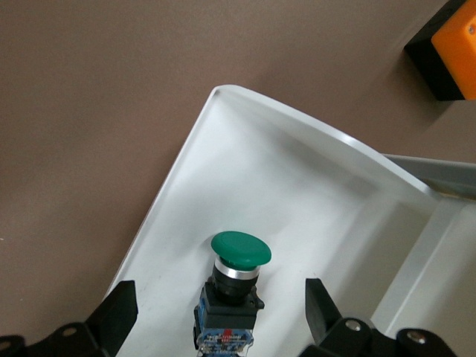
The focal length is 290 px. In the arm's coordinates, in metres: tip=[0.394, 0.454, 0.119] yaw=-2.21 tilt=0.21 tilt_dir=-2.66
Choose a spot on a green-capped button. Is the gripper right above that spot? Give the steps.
Green-capped button: pixel (242, 252)
Where the gripper would land: (218, 277)
Offset right in the picture ~ 0.014 m
Offset up in the picture ~ 0.015 m
Picture right, in the arm's axes = (cos(yaw), sin(yaw)) = (cos(-2.21), sin(-2.21)) = (-0.597, -0.803)
Picture up, in the arm's axes = (-sin(yaw), cos(yaw)) = (0.803, -0.597)
Move = offset right * picture right + offset up * picture up = 0.014 * (-0.597, -0.803) + 0.015 * (0.803, -0.597) = (0.004, -0.020) m
Target = tip + move = (0.394, 0.454) + (0.004, -0.020) = (0.398, 0.434) m
Length of the move = sqrt(0.004**2 + (-0.020)**2) = 0.02040 m
Lined up (within 0.02 m)? 0.02040 >= 0.02, so no
